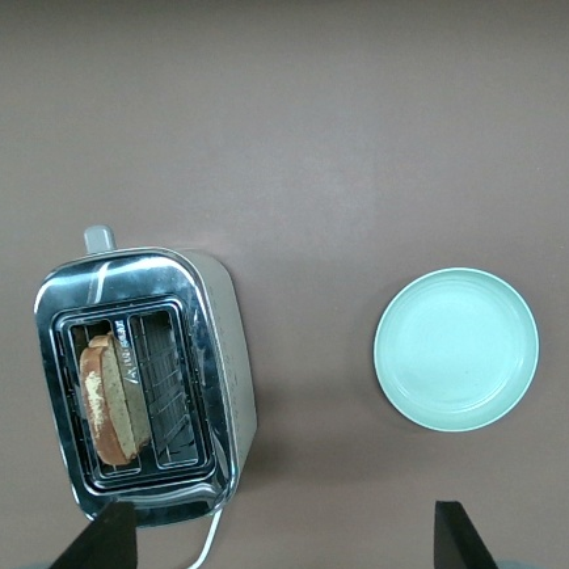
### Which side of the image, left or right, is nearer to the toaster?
left

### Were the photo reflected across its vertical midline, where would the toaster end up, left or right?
right

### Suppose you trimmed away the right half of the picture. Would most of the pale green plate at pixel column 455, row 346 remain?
no

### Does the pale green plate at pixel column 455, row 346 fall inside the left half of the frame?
no

